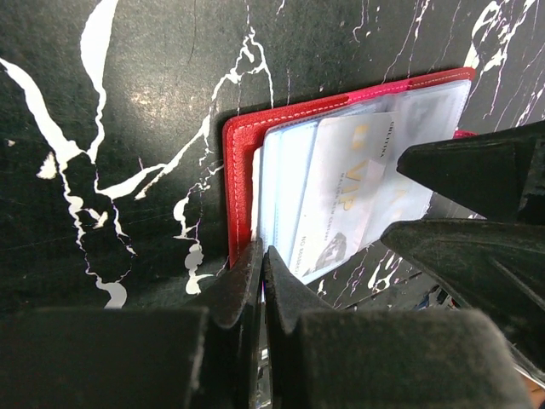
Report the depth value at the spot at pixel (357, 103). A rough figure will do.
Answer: 14 cm.
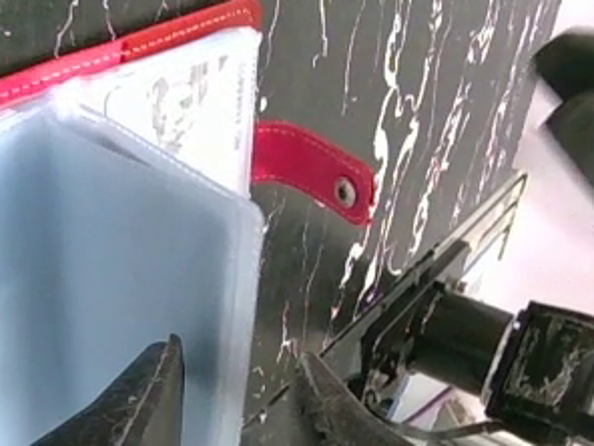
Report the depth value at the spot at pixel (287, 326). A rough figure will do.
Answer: 34 cm.
